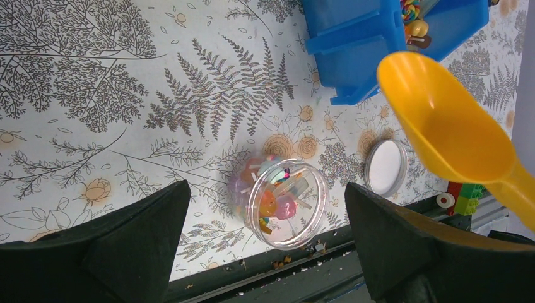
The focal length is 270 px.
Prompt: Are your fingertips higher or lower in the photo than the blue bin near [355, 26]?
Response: Lower.

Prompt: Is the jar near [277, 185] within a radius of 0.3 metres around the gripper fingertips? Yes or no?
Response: Yes.

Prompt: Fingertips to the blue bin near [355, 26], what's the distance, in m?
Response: Approximately 0.17 metres.

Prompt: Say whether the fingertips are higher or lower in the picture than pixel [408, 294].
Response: Higher.

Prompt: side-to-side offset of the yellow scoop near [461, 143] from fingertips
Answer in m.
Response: Right by 0.16 metres.

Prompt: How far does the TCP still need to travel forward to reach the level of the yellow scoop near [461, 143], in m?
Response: Approximately 0.06 metres.

